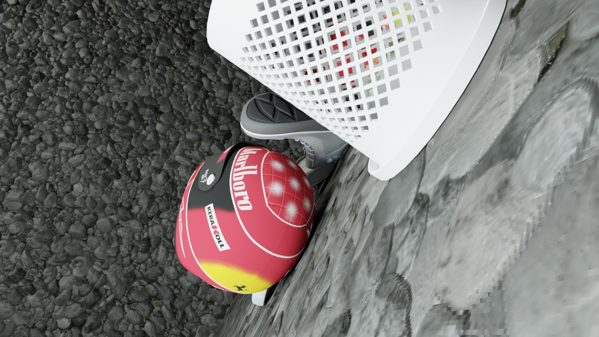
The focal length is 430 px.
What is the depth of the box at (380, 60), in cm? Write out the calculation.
Edges: (384, 38), (392, 89)
Actual span parallel to the image plane ≈ 8.9 cm
Span in pixels = √((392 − 384)² + (89 − 38)²) = 52 px
Distance = focal length × actual span / span in pixels = 430 × 8.9 / 52 = 73.6 cm
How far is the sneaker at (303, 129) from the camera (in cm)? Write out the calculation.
Edges: (246, 103), (336, 160)
Actual span parallel to the image plane ≈ 19.0 cm
Span in pixels = √((336 − 246)² + (160 − 103)²) = 107 px
Distance = focal length × actual span / span in pixels = 430 × 19.0 / 107 = 76.4 cm
